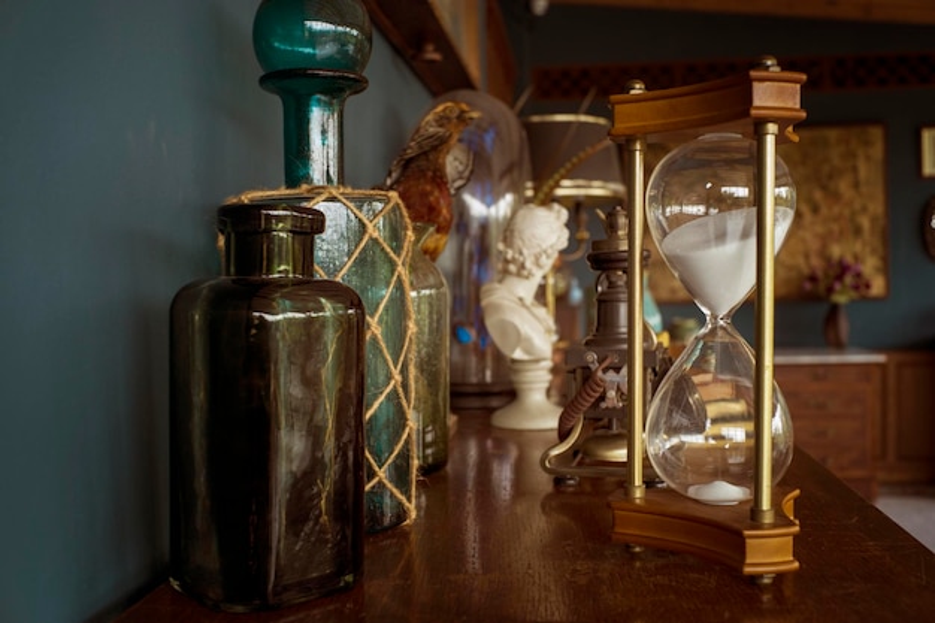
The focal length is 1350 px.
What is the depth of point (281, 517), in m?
0.633
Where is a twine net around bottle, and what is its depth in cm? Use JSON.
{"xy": [389, 323], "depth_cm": 78.3}
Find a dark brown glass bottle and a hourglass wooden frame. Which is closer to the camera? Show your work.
Dark brown glass bottle: at (266, 419), depth ≈ 63.0 cm
Hourglass wooden frame: at (672, 510), depth ≈ 72.5 cm
Comparison: 63.0 < 72.5
Closer to the camera: dark brown glass bottle
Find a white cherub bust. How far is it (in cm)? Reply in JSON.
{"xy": [526, 314], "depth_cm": 120.6}
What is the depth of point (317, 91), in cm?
78.9
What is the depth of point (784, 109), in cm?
68.5
